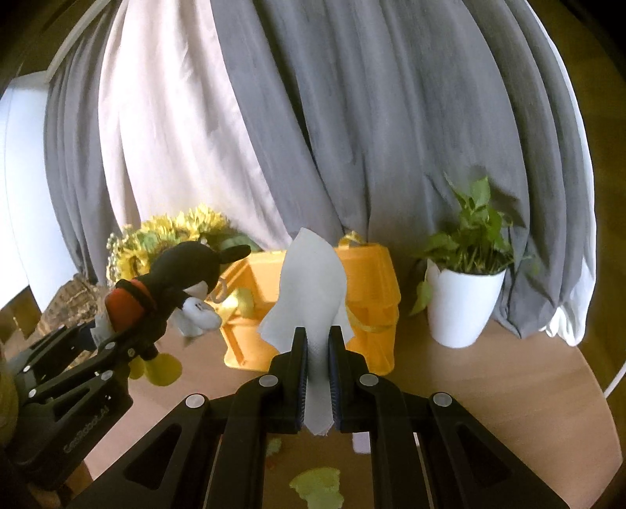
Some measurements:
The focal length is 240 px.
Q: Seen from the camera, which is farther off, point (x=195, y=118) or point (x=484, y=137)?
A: point (x=195, y=118)
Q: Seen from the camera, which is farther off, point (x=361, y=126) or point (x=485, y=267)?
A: point (x=361, y=126)
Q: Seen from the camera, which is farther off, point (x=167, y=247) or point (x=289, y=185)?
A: point (x=289, y=185)
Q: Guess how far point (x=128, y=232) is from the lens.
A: about 37.1 cm
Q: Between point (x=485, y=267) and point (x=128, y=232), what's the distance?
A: about 65.0 cm
